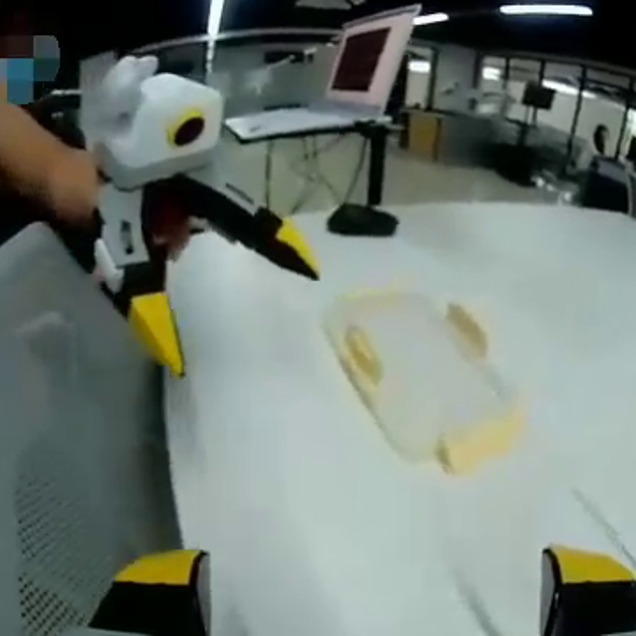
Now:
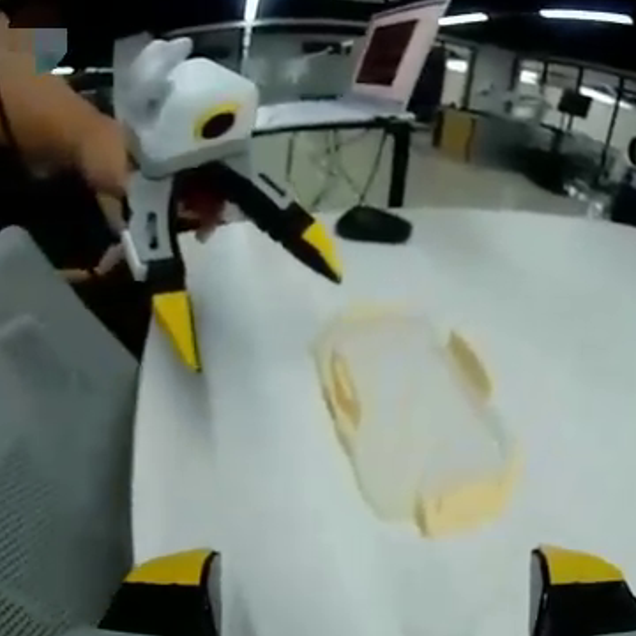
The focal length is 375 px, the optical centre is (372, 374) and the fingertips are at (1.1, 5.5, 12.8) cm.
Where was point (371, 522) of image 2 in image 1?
[399, 463]
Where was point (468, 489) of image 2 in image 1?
[481, 433]
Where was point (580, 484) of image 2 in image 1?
[577, 428]
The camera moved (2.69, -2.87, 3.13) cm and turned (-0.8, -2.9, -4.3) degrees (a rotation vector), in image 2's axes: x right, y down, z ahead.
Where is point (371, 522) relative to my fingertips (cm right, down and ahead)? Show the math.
Same point in image 1: (399, 463)
Lens distortion: too large to triangulate
Depth by eye ≈ 20.5 cm
Right of the camera ≈ 0.0 cm
Down from the camera ≈ 8.5 cm
Offset = (right, down, depth) − fingertips = (0.0, 8.5, 20.5) − (1.1, 5.5, 12.8) = (-1.1, 3.0, 7.7) cm
Between the fingers? no
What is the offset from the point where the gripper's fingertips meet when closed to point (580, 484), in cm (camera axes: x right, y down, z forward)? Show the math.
Same point in image 1: (577, 428)
Lens distortion: too large to triangulate
Depth by eye ≈ 22.9 cm
Right of the camera ≈ 14.8 cm
Down from the camera ≈ 7.8 cm
Offset = (right, down, depth) − fingertips = (14.8, 7.8, 22.9) − (1.1, 5.5, 12.8) = (13.7, 2.3, 10.1) cm
Between the fingers? no
